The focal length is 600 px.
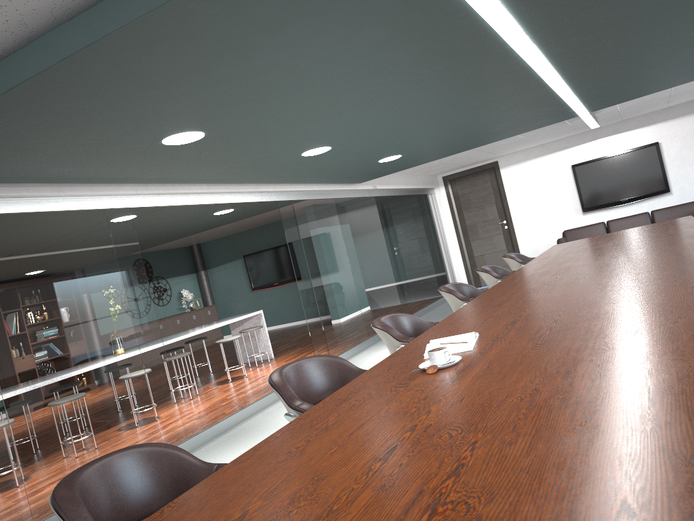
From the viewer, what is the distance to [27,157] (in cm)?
312

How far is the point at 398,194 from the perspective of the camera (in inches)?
367

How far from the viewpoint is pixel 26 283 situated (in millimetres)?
3646

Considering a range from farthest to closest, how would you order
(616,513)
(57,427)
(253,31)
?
1. (57,427)
2. (253,31)
3. (616,513)

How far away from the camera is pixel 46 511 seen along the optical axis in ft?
11.3

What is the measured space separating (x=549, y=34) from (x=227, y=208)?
15.4 ft

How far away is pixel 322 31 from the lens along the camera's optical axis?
2.40m

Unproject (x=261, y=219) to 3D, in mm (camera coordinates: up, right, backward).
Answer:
(783, -1625, -11484)

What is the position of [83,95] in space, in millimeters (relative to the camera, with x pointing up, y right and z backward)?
(674, -1080, -2466)

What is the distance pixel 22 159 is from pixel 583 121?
7465mm

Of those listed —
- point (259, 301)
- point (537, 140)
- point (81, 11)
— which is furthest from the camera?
point (259, 301)

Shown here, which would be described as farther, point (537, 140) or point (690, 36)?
point (537, 140)

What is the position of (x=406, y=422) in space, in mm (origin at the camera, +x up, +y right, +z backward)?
(-394, 146, -1466)

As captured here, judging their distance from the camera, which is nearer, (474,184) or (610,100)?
(610,100)

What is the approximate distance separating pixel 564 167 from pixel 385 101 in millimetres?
7117

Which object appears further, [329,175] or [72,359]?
[329,175]

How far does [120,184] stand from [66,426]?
170 centimetres

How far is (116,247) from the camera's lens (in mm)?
4318

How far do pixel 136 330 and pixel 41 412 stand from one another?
0.91m

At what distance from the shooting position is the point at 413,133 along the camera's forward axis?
517cm

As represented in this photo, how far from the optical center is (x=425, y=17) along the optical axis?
8.29ft

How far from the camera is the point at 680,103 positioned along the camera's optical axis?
912 cm

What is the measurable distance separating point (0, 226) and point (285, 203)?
322 centimetres
